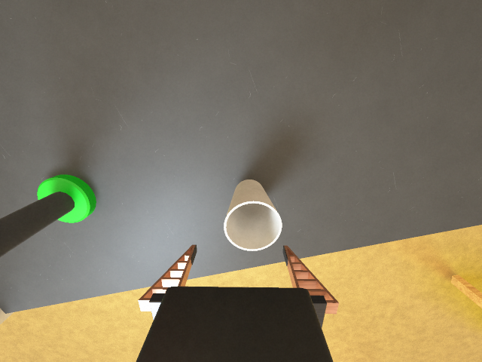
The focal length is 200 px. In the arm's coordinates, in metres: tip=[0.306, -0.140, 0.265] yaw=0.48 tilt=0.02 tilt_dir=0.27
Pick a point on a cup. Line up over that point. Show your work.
Cup: at (251, 218)
Going straight down, the gripper lands at: (239, 172)
Error right in the image ~ 0.020 m
Error up in the image ~ -0.069 m
Image right, in the arm's axes = (cos(yaw), sin(yaw)) = (cos(0.48), sin(0.48)) = (0.887, 0.462)
Image up, in the arm's axes = (-sin(yaw), cos(yaw)) = (-0.462, 0.887)
Move = error right * image right + error up * image up = 0.020 * (0.887, 0.462) + (-0.069) * (-0.462, 0.887) = (0.050, -0.052) m
Goal = tip + move = (0.306, -0.140) + (0.050, -0.052) = (0.356, -0.192) m
Distance to move = sqrt(0.050**2 + (-0.052)**2) = 0.072 m
Lined up to begin with (within 0.02 m)? 0.072 >= 0.02, so no
